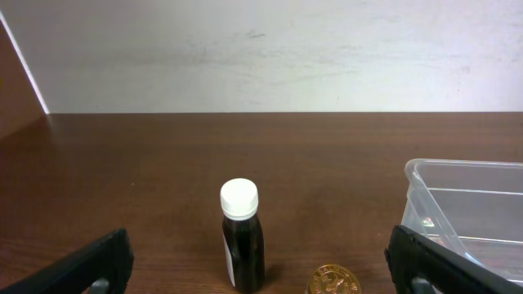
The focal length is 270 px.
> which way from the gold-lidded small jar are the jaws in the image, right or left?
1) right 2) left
2) left
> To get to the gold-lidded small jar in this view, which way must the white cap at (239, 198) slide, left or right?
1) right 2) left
1) right
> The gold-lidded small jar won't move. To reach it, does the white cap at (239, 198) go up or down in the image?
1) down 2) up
1) down
